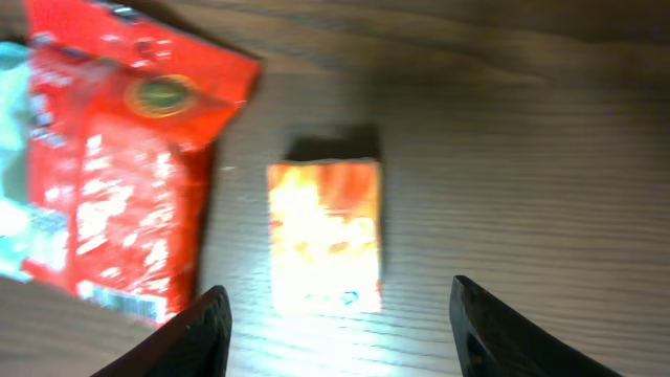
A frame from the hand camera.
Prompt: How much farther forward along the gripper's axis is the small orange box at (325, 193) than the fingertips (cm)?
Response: Roughly 6.8 centimetres.

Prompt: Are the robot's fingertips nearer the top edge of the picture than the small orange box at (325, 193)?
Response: No.

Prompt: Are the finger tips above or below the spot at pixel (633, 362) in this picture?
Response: Above.

